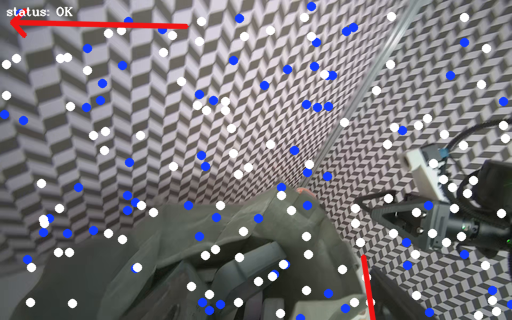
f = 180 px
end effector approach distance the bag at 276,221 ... 7.8 inches
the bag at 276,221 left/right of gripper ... right
